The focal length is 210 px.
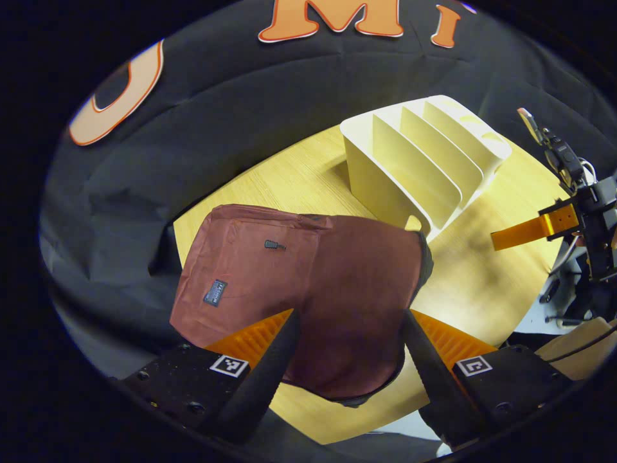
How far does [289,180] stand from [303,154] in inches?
4.51

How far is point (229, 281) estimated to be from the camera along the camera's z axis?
0.276m

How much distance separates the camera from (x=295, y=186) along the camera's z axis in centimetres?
51.1

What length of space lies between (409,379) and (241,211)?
0.449 metres

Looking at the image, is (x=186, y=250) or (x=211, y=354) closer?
(x=211, y=354)

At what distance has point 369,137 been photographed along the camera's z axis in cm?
36.9

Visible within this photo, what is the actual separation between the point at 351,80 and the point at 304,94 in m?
0.145

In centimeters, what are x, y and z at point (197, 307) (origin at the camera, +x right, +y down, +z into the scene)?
(-17.6, 12.8, 26.5)

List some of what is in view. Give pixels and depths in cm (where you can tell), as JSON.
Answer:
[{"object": "shelf", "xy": [423, 161], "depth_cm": 29.9}, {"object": "bag", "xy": [314, 283]}]

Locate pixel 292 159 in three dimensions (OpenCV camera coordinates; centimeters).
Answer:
(-5.4, -23.7, 56.5)

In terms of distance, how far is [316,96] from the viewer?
0.425 m

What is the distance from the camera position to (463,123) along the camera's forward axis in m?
0.314

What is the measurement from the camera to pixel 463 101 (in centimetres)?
68.1

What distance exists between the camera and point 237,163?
0.495 meters

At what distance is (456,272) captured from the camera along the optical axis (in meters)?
0.320

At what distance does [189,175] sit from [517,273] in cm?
81.0

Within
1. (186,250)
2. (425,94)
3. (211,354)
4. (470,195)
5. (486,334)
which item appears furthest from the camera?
(425,94)

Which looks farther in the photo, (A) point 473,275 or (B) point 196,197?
(B) point 196,197
